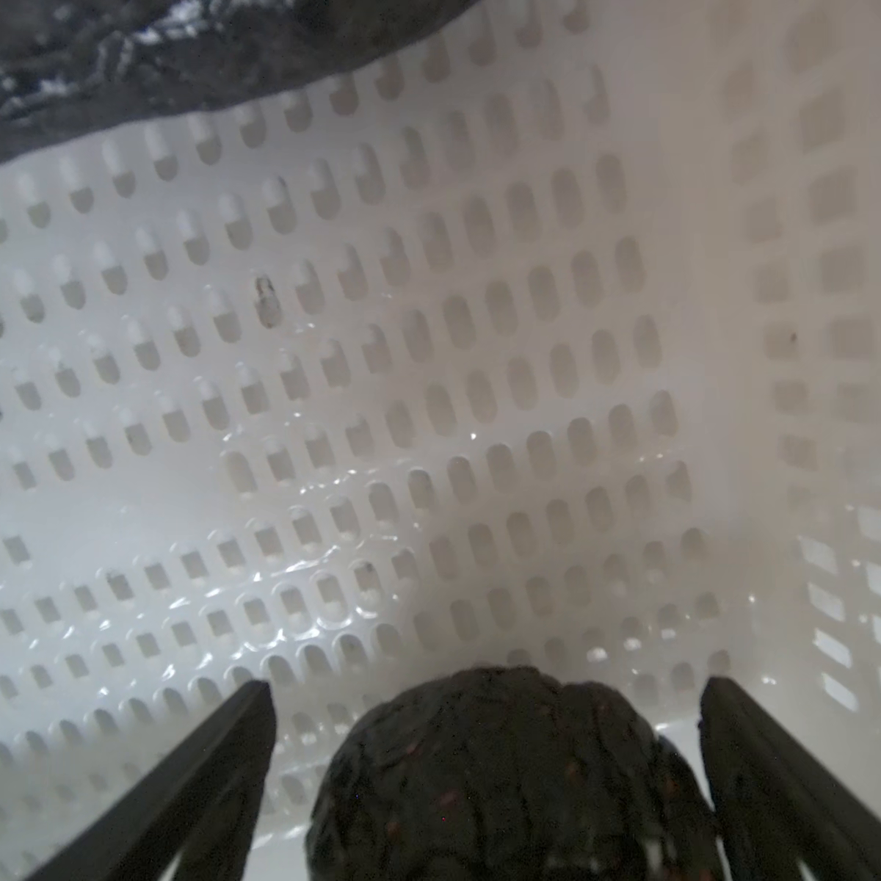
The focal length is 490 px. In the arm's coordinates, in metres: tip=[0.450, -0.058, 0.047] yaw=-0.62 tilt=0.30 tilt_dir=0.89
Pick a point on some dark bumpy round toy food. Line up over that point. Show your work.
Dark bumpy round toy food: pixel (516, 771)
Where the gripper would land: (483, 708)
Gap right in the image: about 0.005 m
Gap up in the image: about 0.002 m
Image right, in the arm's axes = (cos(yaw), sin(yaw)) = (cos(-0.62), sin(-0.62)) = (0.814, -0.581)
Image up, in the arm's axes = (-sin(yaw), cos(yaw)) = (0.581, 0.814)
Move = gap right * image right + gap up * image up = 0.005 * (0.814, -0.581) + 0.002 * (0.581, 0.814) = (0.005, -0.001) m
Goal = tip + move = (0.450, -0.058) + (0.005, -0.001) = (0.455, -0.059) m
Length of the move = sqrt(0.005^2 + (-0.001)^2) = 0.005 m
Lined up to begin with (within 0.02 m)? 0.005 < 0.02, so yes
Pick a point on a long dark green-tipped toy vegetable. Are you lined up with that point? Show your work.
Long dark green-tipped toy vegetable: pixel (31, 77)
Where the gripper would land: (483, 708)
Gap right in the image: about -0.066 m
Gap up in the image: about 0.100 m
Image right, in the arm's axes = (cos(yaw), sin(yaw)) = (cos(-0.62), sin(-0.62)) = (0.814, -0.581)
Image up, in the arm's axes = (-sin(yaw), cos(yaw)) = (0.581, 0.814)
Move = gap right * image right + gap up * image up = -0.066 * (0.814, -0.581) + 0.100 * (0.581, 0.814) = (0.004, 0.120) m
Goal = tip + move = (0.450, -0.058) + (0.004, 0.120) = (0.454, 0.062) m
Length of the move = sqrt(0.004^2 + 0.120^2) = 0.120 m
Lined up (within 0.02 m)? 0.120 >= 0.02, so no
